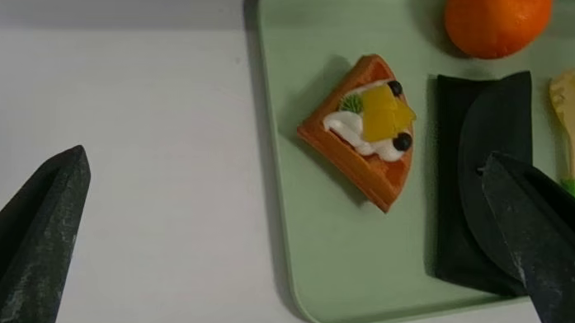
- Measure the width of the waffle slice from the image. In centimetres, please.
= 7.2
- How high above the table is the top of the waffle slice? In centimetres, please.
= 5.6
